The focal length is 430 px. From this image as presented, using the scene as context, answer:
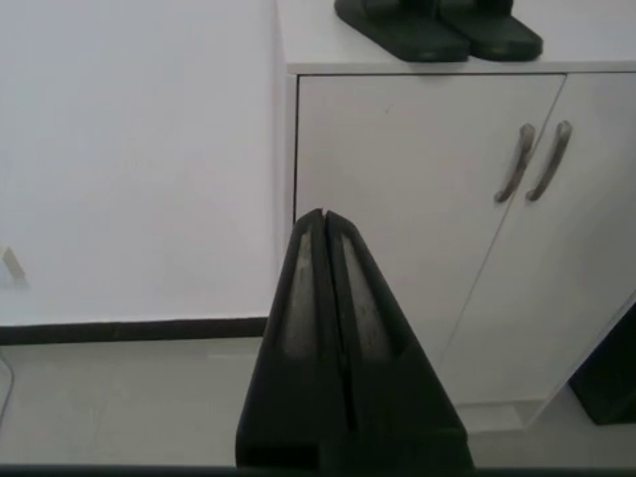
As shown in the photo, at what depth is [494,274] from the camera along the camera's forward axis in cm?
58.1

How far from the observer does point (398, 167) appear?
44.8cm

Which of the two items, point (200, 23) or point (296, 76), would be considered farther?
point (200, 23)

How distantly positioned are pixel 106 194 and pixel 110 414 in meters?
0.464

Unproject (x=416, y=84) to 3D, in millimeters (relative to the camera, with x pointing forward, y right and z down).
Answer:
(395, 87, -138)

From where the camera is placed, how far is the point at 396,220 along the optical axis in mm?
495

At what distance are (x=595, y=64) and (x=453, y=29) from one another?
0.133m

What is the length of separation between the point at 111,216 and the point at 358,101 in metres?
0.558

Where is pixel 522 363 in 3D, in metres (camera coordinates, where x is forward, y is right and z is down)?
(0.744, 0.340, 0.210)

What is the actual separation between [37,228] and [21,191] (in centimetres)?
8.2

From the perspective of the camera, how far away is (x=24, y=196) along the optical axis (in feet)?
2.345

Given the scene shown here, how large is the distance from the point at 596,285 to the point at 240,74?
23.16 inches

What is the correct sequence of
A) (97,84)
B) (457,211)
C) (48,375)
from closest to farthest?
(457,211), (97,84), (48,375)

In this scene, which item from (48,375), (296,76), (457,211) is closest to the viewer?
(296,76)

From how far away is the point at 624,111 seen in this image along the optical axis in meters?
0.453

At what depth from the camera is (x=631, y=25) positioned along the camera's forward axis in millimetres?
480

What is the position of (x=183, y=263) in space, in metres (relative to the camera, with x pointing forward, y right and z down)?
(0.854, -0.273, 0.050)

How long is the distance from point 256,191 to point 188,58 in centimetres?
24.5

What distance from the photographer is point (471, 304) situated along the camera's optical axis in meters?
0.615

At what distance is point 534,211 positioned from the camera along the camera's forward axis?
0.518m

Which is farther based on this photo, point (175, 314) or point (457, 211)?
point (175, 314)

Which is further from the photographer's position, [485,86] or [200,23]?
[200,23]

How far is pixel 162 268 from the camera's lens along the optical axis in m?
0.858
